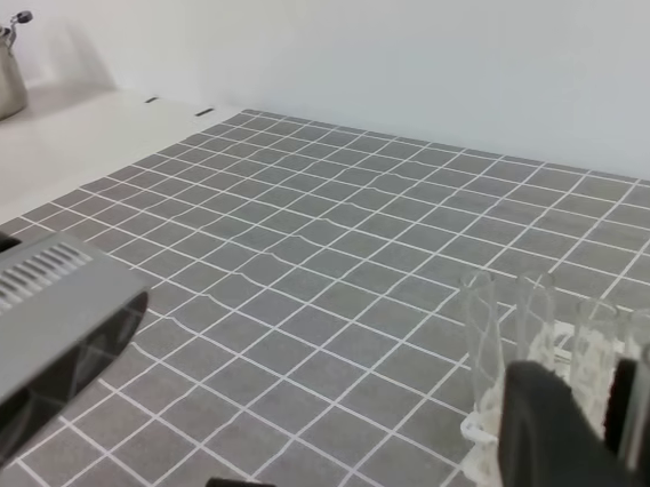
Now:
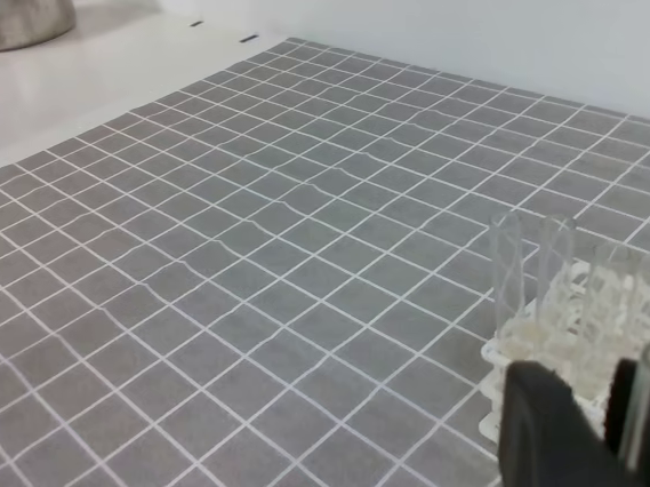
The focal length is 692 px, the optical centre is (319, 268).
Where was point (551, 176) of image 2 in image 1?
[517, 235]
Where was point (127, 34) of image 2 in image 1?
[79, 112]
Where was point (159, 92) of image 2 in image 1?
[111, 166]
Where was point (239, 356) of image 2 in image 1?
[193, 445]
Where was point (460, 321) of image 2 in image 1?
[435, 393]
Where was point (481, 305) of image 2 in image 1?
[456, 374]
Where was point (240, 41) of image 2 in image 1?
[195, 115]
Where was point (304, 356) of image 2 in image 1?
[266, 441]
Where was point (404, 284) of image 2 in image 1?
[373, 354]
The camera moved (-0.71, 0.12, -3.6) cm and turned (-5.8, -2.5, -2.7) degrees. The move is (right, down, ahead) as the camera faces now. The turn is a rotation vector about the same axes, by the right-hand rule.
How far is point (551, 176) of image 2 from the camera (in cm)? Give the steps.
Match in image 1: (517, 235)
Lens distortion: small
Without the rotation = (517, 235) rotated by (5.8, 2.5, 2.7) degrees = (555, 174)
Shift in x = 555 - 551 = 4 px, too small to triangulate
Depth ≈ 61.9 cm
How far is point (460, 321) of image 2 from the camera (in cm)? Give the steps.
Match in image 1: (435, 393)
Lens distortion: small
Without the rotation = (435, 393) rotated by (5.8, 2.5, 2.7) degrees = (460, 328)
Shift in y = 328 - 321 = 7 px, too small to triangulate
Depth ≈ 48.1 cm
